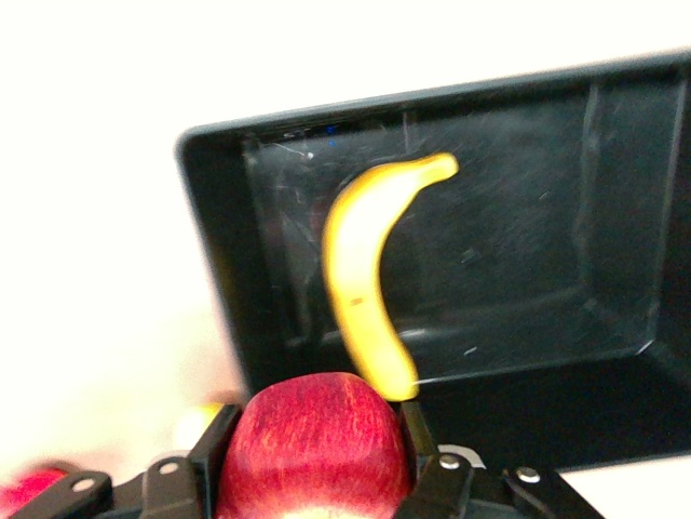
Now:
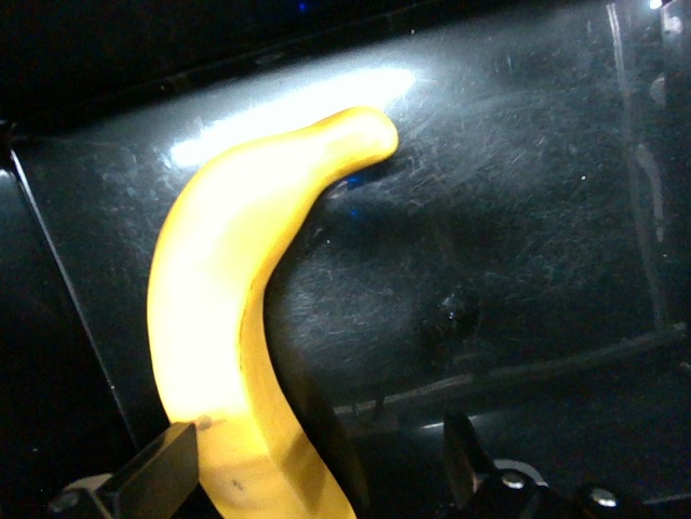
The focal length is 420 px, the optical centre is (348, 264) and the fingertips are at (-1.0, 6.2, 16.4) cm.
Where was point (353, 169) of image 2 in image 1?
[434, 182]
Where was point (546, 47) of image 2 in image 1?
[532, 130]
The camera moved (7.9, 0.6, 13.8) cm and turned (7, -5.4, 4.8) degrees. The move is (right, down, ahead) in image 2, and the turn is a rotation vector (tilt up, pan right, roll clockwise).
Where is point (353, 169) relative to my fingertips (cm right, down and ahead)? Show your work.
Same point in image 1: (434, 182)
Lens distortion: small
Without the rotation = (434, 182) rotated by (-7, 5.4, -4.8) degrees = (469, 224)
Shift in x = 469 - 353 = 116 px
Pixels from centre = 469 - 348 = 121 px
Depth = (focal length * move right - pixels from centre * move ahead) / shift = (420 * 7.9 - 121 * 13.8) / 116 = (3318 - 1669.8) / 116 = 1648.2 / 116 = 14.2 cm
Right of the camera = (x - centre x) * depth / focal length = (353 - 348) * 14.2 / 420 = 0.2 cm
Down from the camera = (y - centre y) * depth / focal length = (169 - 264) * 14.2 / 420 = -3.2 cm
From the fingertips = (right, down, depth) - fingertips = (0.2, -3.2, 14.2) - (-1.0, 6.2, 16.4) = (1.2, -9.4, -2.2) cm
Between the fingers? no
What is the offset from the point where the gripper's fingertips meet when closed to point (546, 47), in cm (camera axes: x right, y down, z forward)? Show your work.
Same point in image 1: (532, 130)
Lens distortion: small
Without the rotation = (532, 130) rotated by (-7, 5.4, -4.8) degrees = (564, 163)
Shift in y = 163 - 47 = 116 px
Pixels from centre = 163 - 264 = -101 px
Depth = (focal length * move down - pixels from centre * move ahead) / shift = (420 * 0.6 - (-101) * 13.8) / 116 = (252 - (-1393.8)) / 116 = 1645.8 / 116 = 14.2 cm
Right of the camera = (x - centre x) * depth / focal length = (546 - 348) * 14.2 / 420 = 6.7 cm
Down from the camera = (y - centre y) * depth / focal length = (47 - 264) * 14.2 / 420 = -7.3 cm
From the fingertips = (right, down, depth) - fingertips = (6.7, -7.3, 14.2) - (-1.0, 6.2, 16.4) = (7.7, -13.5, -2.2) cm
Between the fingers? no
